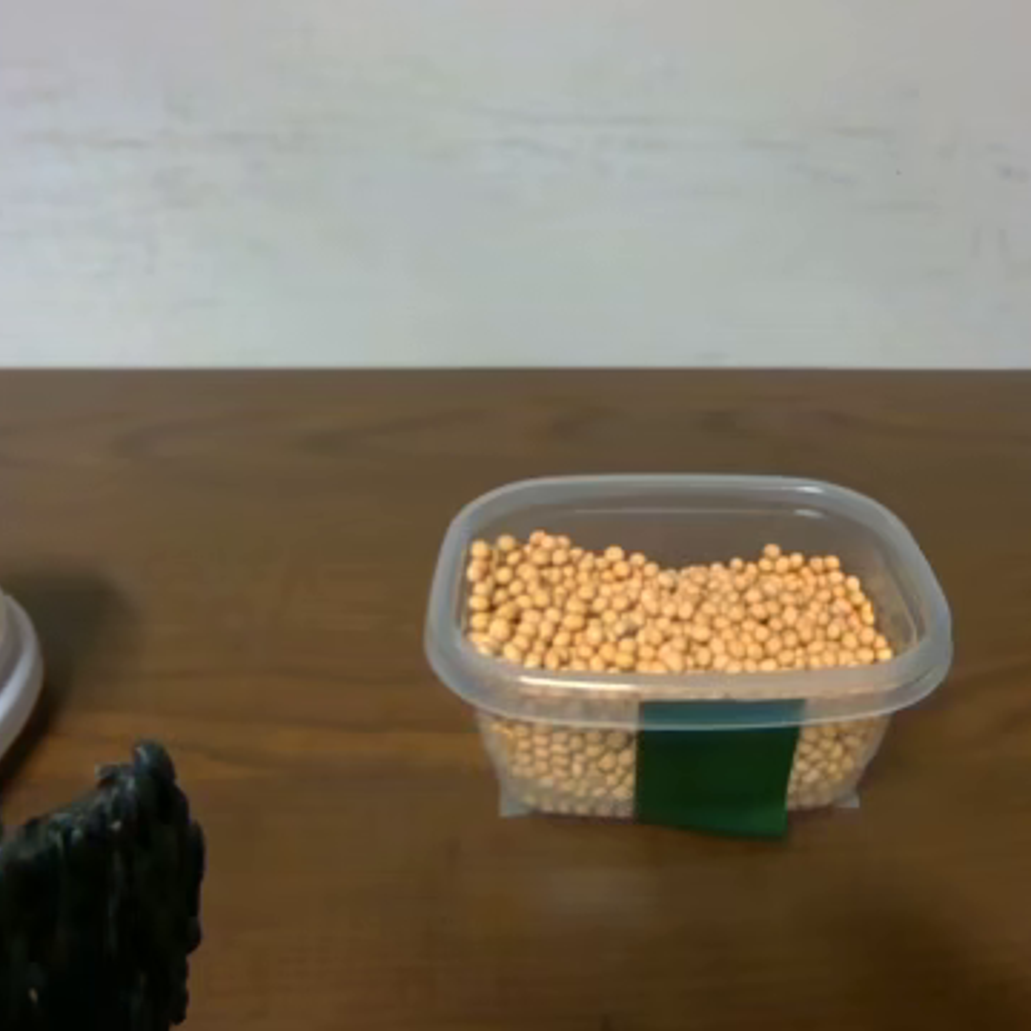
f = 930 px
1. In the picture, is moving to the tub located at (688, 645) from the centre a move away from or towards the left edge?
Away from.
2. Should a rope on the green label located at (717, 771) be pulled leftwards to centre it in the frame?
Yes.
